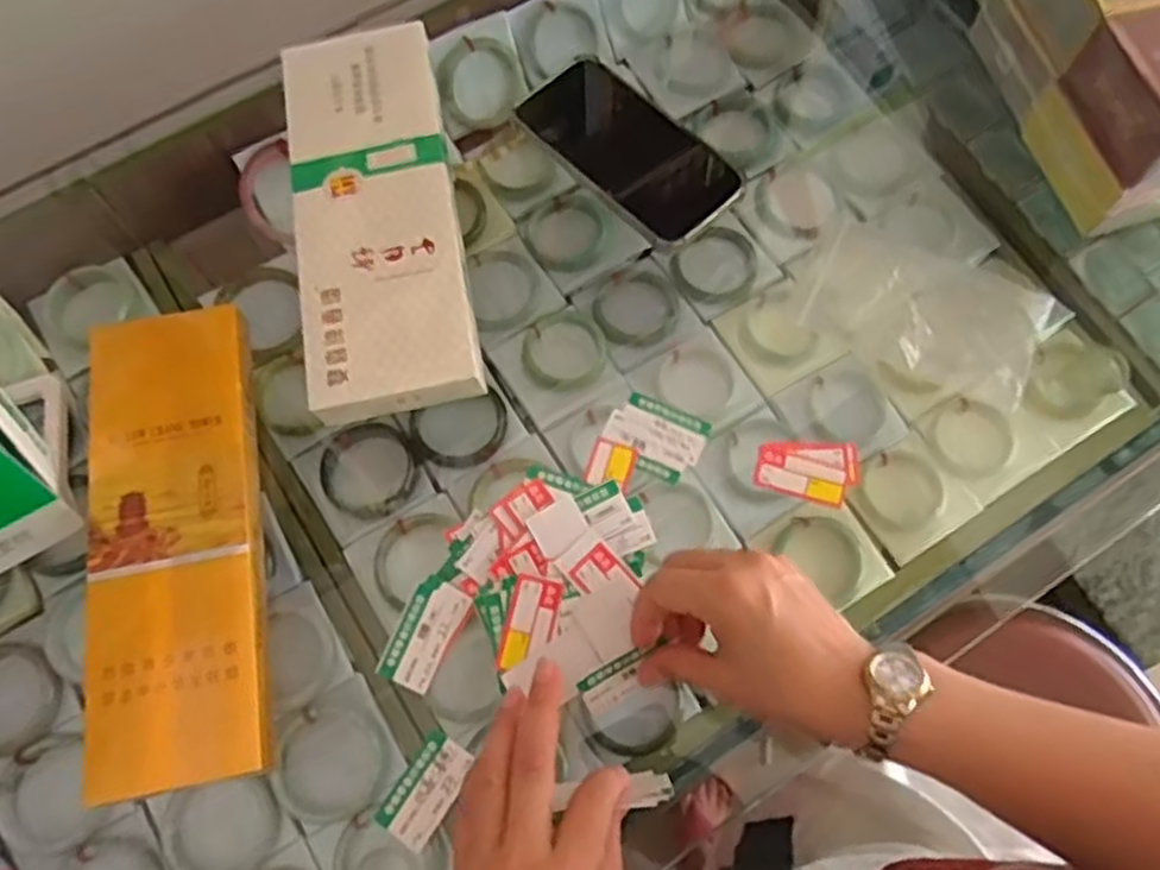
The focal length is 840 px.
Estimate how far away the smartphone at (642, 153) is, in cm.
57.4
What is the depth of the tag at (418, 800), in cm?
44.5
